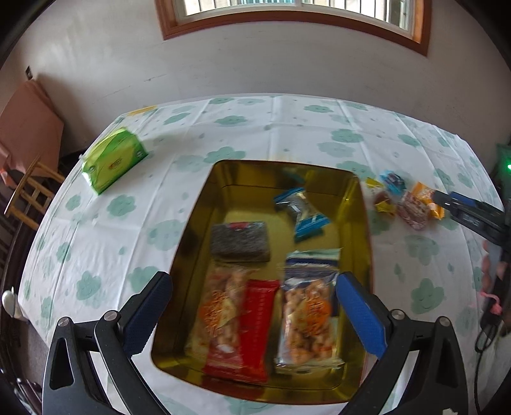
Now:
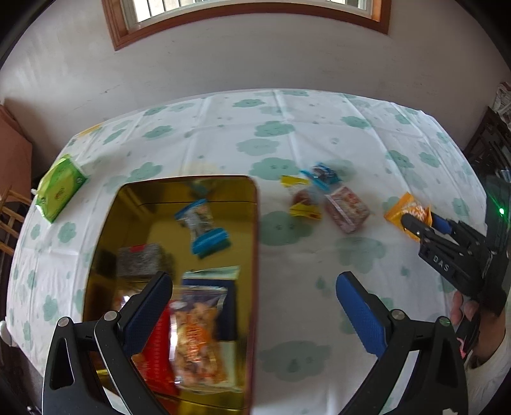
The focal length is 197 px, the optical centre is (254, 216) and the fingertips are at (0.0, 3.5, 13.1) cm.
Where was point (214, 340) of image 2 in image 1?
[330, 314]
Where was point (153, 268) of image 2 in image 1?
[261, 245]
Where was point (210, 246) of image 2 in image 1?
[312, 230]
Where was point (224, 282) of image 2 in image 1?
[331, 262]
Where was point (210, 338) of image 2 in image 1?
[330, 312]
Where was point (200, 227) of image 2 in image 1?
[305, 212]
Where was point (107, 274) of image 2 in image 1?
[185, 253]
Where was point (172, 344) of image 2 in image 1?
[287, 321]
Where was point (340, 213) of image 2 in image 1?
[411, 213]
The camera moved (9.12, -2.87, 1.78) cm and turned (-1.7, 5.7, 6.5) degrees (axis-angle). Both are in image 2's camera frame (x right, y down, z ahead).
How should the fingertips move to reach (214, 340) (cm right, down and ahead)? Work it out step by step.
Match in image 1: (330, 314)
Lens distortion: too large to triangulate
Estimated depth ≈ 13.5 cm
Right of the camera ≈ -3.2 cm
Down from the camera ≈ 10.0 cm
Offset = (right, down, depth) − fingertips = (-3.2, 10.0, 13.5) − (0.0, 3.5, 13.1) = (-3.2, 6.5, 0.4) cm
Would closing now pinch that exact spot? no
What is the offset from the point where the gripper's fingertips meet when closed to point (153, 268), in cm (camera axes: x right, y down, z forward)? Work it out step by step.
Match in image 1: (261, 245)
Lens distortion: too large to triangulate
Estimated depth ≈ 17.2 cm
Right of the camera ≈ -10.0 cm
Down from the camera ≈ 5.1 cm
Offset = (right, down, depth) − fingertips = (-10.0, 5.1, 17.2) − (0.0, 3.5, 13.1) = (-10.0, 1.6, 4.1) cm
Would closing now pinch that exact spot? no
